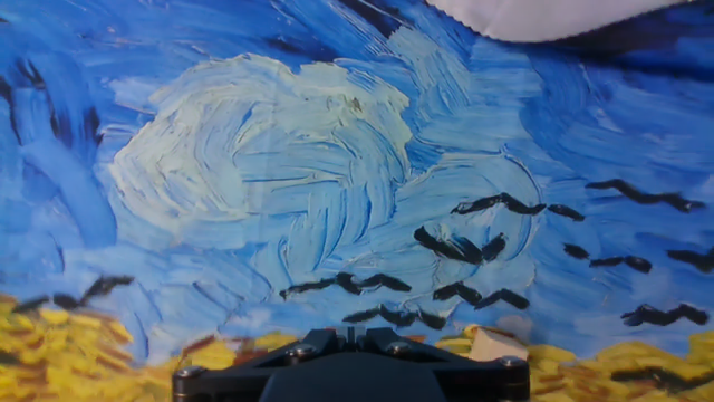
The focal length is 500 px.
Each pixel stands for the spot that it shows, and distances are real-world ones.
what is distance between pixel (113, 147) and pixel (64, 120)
Roughly 4.3 cm.
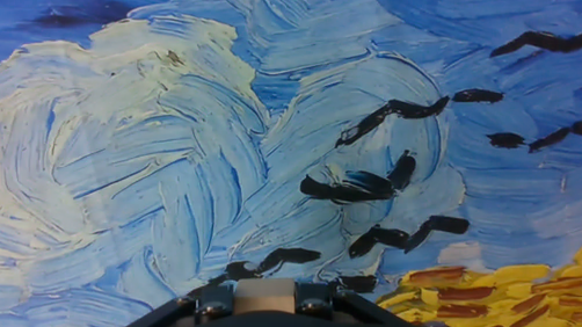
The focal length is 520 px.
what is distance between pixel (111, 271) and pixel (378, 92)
Roughly 19.7 cm.
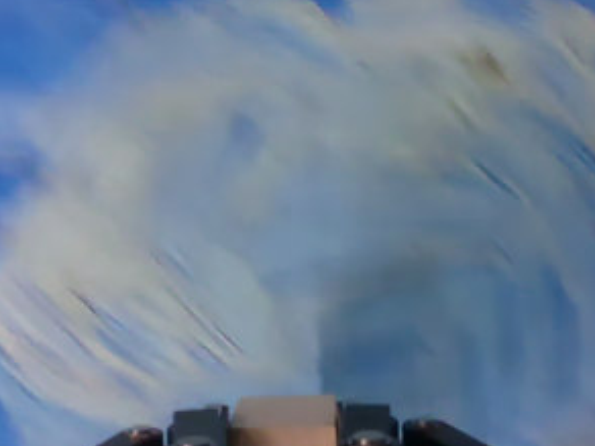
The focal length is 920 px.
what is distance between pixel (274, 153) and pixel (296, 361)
Roughly 7.0 cm.
